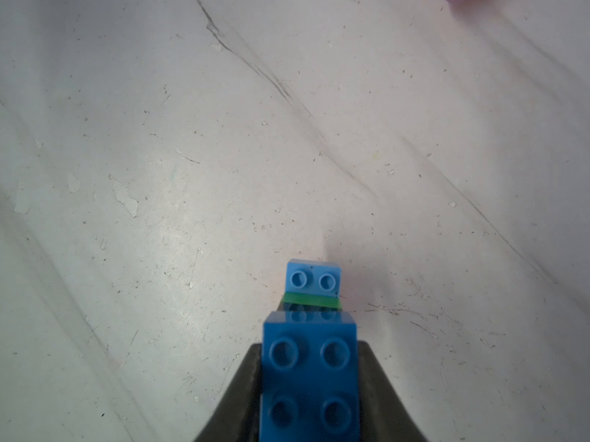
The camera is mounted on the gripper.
In terms of distance to the camera, between the top blue brick at pixel (311, 378) and the spot at (460, 65) the larger belongs to the spot at (460, 65).
The camera is separated from the spot at (188, 142) by 21.3 cm.
The camera's distance to the spot at (293, 62) comes out to 20.9 cm.
As the crow flies, the spot at (113, 270) to the top blue brick at pixel (311, 378) is 20.7 cm.
From the look of it, the spot at (571, 25) is 19.1 cm from the camera.
